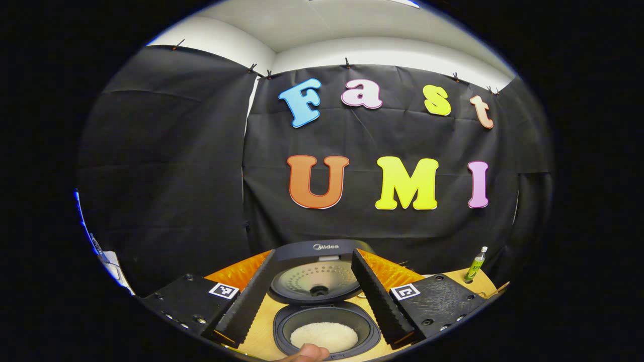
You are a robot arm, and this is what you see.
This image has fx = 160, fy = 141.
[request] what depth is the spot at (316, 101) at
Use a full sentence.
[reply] Measured from the camera, the spot at (316, 101) is 810 millimeters away.
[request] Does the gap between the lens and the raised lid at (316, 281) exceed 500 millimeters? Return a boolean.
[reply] false
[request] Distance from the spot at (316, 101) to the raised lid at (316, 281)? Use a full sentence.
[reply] As the crow flies, the raised lid at (316, 281) to the spot at (316, 101) is 928 millimeters.
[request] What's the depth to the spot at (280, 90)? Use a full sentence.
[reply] Relative to the camera, the spot at (280, 90) sits at a depth of 850 millimeters.
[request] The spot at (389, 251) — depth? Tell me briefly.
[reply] The spot at (389, 251) is at a depth of 704 millimeters.
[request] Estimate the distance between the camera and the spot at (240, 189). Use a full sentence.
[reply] The camera is separated from the spot at (240, 189) by 818 millimeters.
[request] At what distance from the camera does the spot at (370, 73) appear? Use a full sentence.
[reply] The distance from the camera to the spot at (370, 73) comes out to 743 millimeters.
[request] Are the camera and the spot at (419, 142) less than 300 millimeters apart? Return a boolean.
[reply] false
